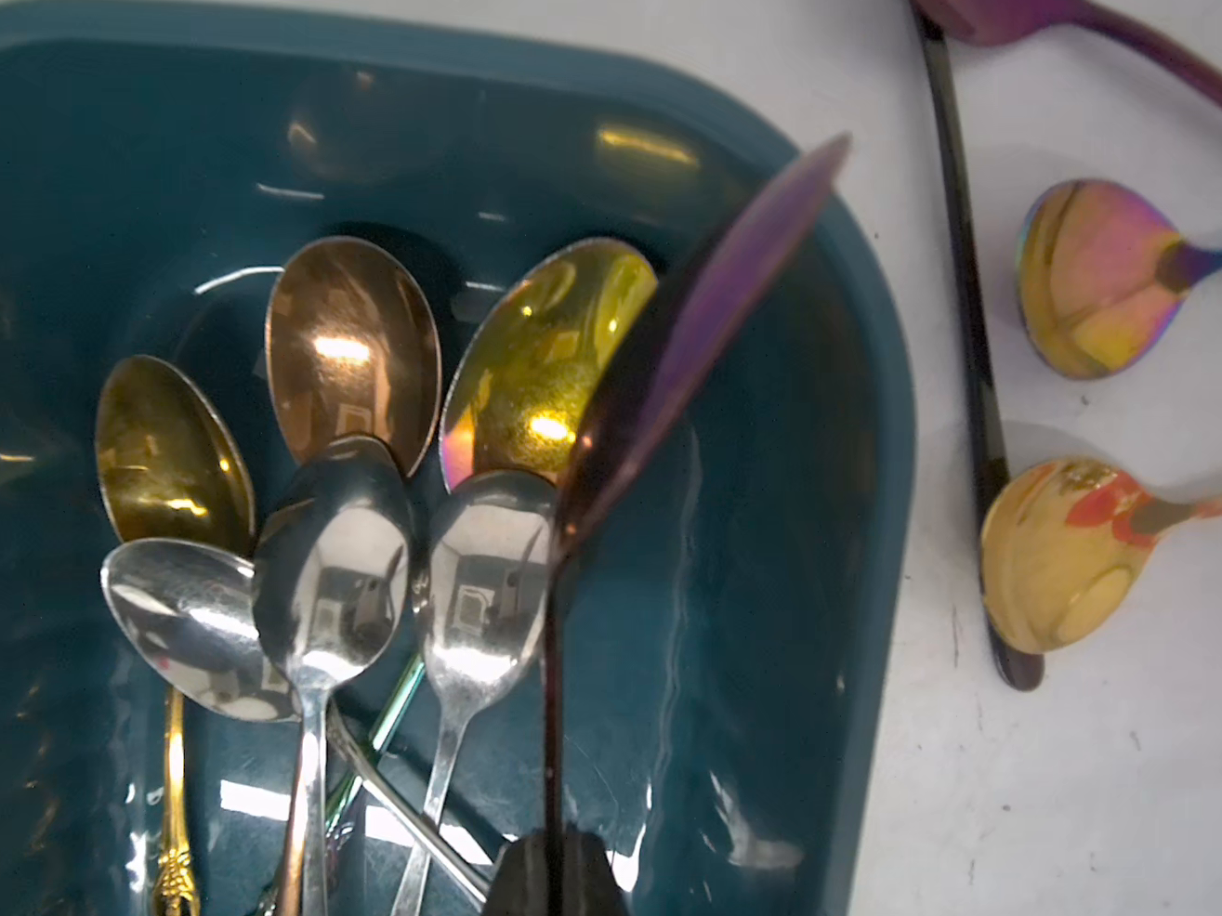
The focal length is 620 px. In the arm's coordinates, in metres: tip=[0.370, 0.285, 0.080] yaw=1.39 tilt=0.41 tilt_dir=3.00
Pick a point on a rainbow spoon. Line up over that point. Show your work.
Rainbow spoon: pixel (1112, 271)
Spot straight below the gripper: (558, 719)
Offset right in the picture ≈ 0.110 m
Offset up in the picture ≈ 0.095 m
Picture right, in the arm's axes = (cos(yaw), sin(yaw)) = (cos(1.39), sin(1.39)) = (0.180, 0.984)
Picture up, in the arm's axes = (-sin(yaw), cos(yaw)) = (-0.984, 0.180)
Move = offset right × picture right + offset up × picture up = 0.110 × (0.180, 0.984) + 0.095 × (-0.984, 0.180) = (-0.074, 0.125) m
New position = tip + move = (0.370, 0.285) + (-0.074, 0.125) = (0.296, 0.410) m
Distance to move = √((-0.074)² + 0.125²) = 0.145 m
Lined up already (within 0.02 m)? 0.145 ≥ 0.02, so no
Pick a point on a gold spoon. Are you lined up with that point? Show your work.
Gold spoon: pixel (177, 488)
Spot straight below the gripper: (558, 719)
Offset right in the picture ≈ -0.081 m
Offset up in the picture ≈ 0.053 m
Picture right, in the arm's axes = (cos(yaw), sin(yaw)) = (cos(1.39), sin(1.39)) = (0.180, 0.984)
Picture up, in the arm's axes = (-sin(yaw), cos(yaw)) = (-0.984, 0.180)
Move = offset right × picture right + offset up × picture up = -0.081 × (0.180, 0.984) + 0.053 × (-0.984, 0.180) = (-0.067, -0.070) m
New position = tip + move = (0.370, 0.285) + (-0.067, -0.070) = (0.303, 0.215) m
Distance to move = √((-0.067)² + (-0.070)²) = 0.097 m
Lined up (within 0.02 m)? 0.097 ≥ 0.02, so no
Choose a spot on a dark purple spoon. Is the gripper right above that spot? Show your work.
Dark purple spoon: pixel (989, 0)
Spot straight below the gripper: (558, 719)
Offset right in the picture ≈ 0.088 m
Offset up in the picture ≈ 0.150 m
Picture right, in the arm's axes = (cos(yaw), sin(yaw)) = (cos(1.39), sin(1.39)) = (0.180, 0.984)
Picture up, in the arm's axes = (-sin(yaw), cos(yaw)) = (-0.984, 0.180)
Move = offset right × picture right + offset up × picture up = 0.088 × (0.180, 0.984) + 0.150 × (-0.984, 0.180) = (-0.132, 0.114) m
New position = tip + move = (0.370, 0.285) + (-0.132, 0.114) = (0.238, 0.399) m
Distance to move = √((-0.132)² + 0.114²) = 0.174 m
Lined up (within 0.02 m)? 0.174 ≥ 0.02, so no
